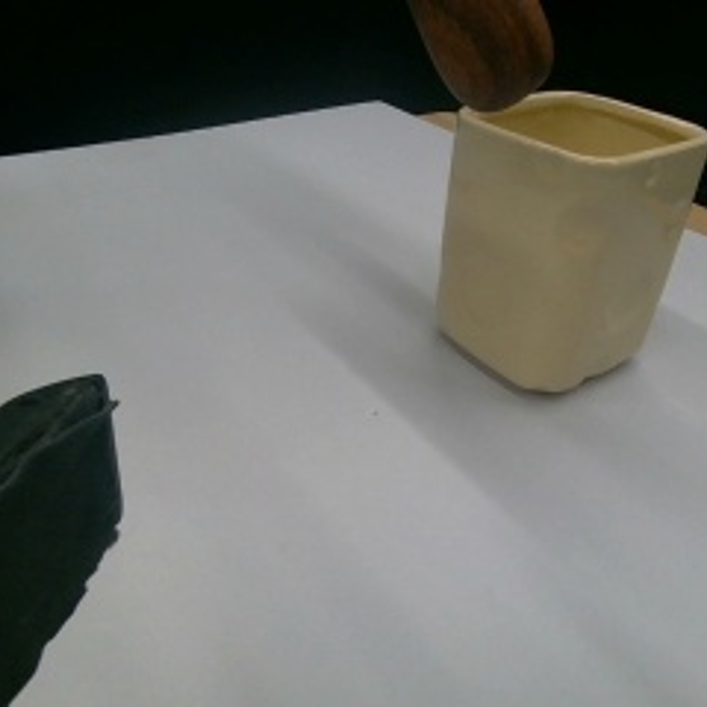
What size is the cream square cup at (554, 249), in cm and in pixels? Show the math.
Real span ≈ 13.7 cm
Edges: (520, 387), (593, 95)
Span in the image = √((593 − 520)² + (387 − 95)²) = 301 px
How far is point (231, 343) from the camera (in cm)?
31.2
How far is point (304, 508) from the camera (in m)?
0.23
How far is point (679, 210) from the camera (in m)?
0.26
